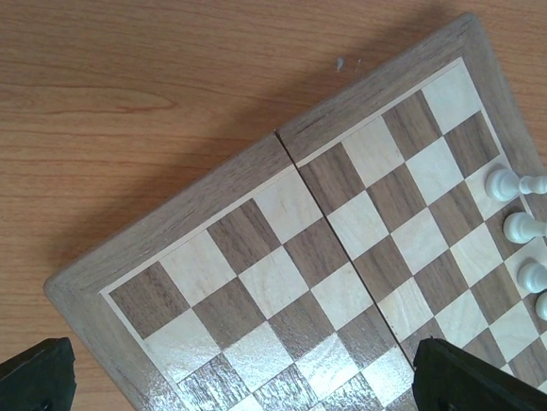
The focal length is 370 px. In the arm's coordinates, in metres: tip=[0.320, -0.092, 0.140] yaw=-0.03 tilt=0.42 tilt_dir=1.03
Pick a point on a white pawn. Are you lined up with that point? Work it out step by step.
White pawn: at (521, 227)
Where the gripper would land: (202, 281)
Offset right in the image: about 0.195 m
Offset up in the image: about 0.027 m
Image right, in the arm's axes = (cos(yaw), sin(yaw)) = (cos(-0.03), sin(-0.03)) = (1.000, -0.030)
Image up, in the arm's axes = (-sin(yaw), cos(yaw)) = (0.030, 1.000)
Move = offset right * image right + offset up * image up = 0.195 * (1.000, -0.030) + 0.027 * (0.030, 1.000) = (0.196, 0.021) m
New position = tip + move = (0.320, -0.092) + (0.196, 0.021) = (0.516, -0.071) m
Length of the move = sqrt(0.196^2 + 0.021^2) = 0.197 m
Lined up (within 0.02 m)? 0.197 >= 0.02, so no
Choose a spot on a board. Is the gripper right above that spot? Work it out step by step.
Board: at (258, 314)
Where the gripper would land: (202, 281)
Offset right in the image: about 0.031 m
Offset up in the image: about -0.019 m
Image right, in the arm's axes = (cos(yaw), sin(yaw)) = (cos(-0.03), sin(-0.03)) = (1.000, -0.030)
Image up, in the arm's axes = (-sin(yaw), cos(yaw)) = (0.030, 1.000)
Move = offset right * image right + offset up * image up = 0.031 * (1.000, -0.030) + (-0.019) * (0.030, 1.000) = (0.030, -0.020) m
New position = tip + move = (0.320, -0.092) + (0.030, -0.020) = (0.350, -0.112) m
Length of the move = sqrt(0.030^2 + (-0.020)^2) = 0.036 m
Lined up (within 0.02 m)? 0.036 >= 0.02, so no
